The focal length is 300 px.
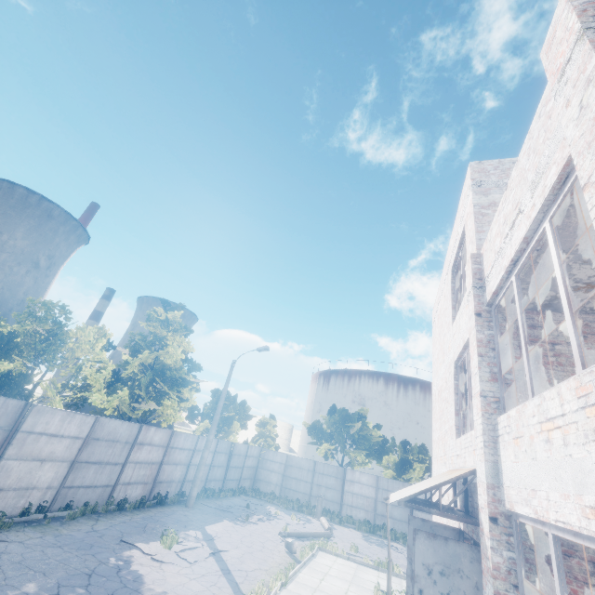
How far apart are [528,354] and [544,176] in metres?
2.44

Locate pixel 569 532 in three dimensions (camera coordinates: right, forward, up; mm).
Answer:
(2789, 3051, -2407)

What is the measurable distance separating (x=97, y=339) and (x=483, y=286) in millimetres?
21412

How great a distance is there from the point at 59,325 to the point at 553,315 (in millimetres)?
23801

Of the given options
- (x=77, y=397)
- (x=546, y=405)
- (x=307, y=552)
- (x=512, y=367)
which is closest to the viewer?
(x=546, y=405)

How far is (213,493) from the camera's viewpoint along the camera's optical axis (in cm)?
2178

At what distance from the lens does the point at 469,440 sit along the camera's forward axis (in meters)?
6.88

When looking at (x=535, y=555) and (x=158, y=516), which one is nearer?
(x=535, y=555)

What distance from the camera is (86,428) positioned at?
12898mm

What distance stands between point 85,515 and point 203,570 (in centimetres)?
621

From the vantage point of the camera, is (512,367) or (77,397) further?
(77,397)

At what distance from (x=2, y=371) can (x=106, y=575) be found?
12316 mm

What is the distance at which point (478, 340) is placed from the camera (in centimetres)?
587

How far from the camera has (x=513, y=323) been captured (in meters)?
5.85

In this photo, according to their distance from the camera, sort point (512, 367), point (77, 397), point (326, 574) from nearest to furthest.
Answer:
point (512, 367) → point (326, 574) → point (77, 397)

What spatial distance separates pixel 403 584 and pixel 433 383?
893 cm

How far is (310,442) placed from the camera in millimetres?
31453

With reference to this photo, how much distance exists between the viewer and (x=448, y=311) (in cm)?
1091

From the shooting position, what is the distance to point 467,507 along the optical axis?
6570mm

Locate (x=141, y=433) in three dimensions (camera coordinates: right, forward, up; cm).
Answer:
(-836, 1597, -731)

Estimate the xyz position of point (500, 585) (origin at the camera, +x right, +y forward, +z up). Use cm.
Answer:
(287, 420, -407)

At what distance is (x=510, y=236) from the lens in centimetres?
487

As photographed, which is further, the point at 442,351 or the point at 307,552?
the point at 307,552
